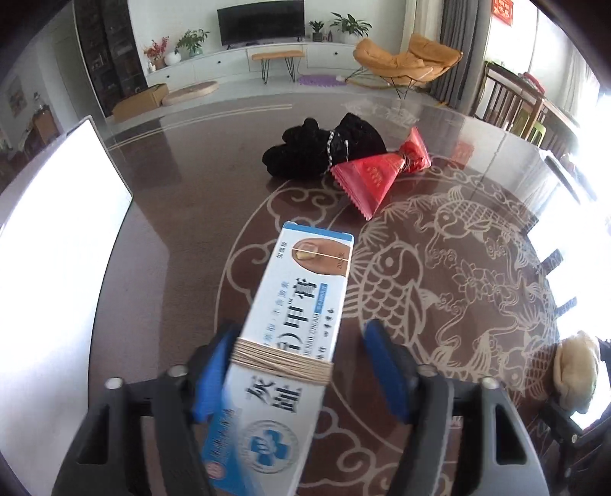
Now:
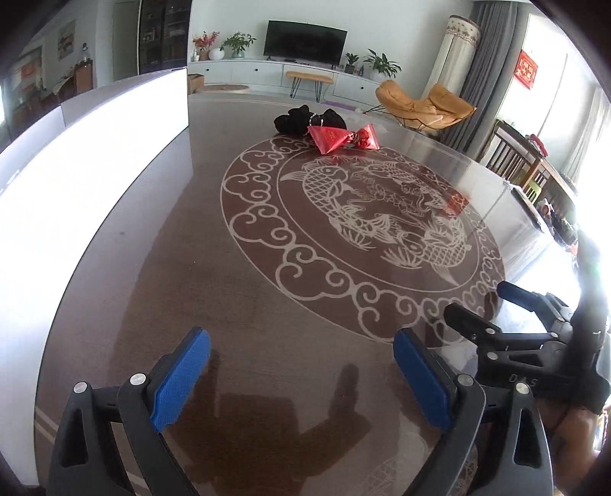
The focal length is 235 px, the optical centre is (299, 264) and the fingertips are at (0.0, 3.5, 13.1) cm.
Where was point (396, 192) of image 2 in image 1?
[484, 265]
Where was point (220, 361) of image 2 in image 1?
out of view
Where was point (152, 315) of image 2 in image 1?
out of view
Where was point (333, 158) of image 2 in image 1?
[384, 220]
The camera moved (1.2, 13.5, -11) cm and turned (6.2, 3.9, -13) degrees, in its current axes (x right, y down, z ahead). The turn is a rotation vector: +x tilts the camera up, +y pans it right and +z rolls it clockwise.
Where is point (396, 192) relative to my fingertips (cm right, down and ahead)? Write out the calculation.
Same point in image 1: (484, 265)
Lens distortion: too large to triangulate
Estimated depth ≈ 25.7 cm
Right of the camera ≈ 11.6 cm
Down from the camera ≈ -8.7 cm
From the fingertips = (right, down, depth) - fingertips = (11.6, -8.7, 25.7) - (0.0, 3.5, 13.1) = (11.6, -12.2, 12.6) cm
Between the fingers? no
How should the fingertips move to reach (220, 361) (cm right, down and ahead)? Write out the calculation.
Same point in image 1: out of view, so can't triangulate
Estimated depth ≈ 12.1 cm
Right of the camera ≈ -4.5 cm
Down from the camera ≈ 5.6 cm
From the fingertips = (right, down, depth) - fingertips = (-4.5, 5.6, 12.1) - (0.0, 3.5, 13.1) = (-4.5, 2.1, -1.0) cm
Between the fingers? no
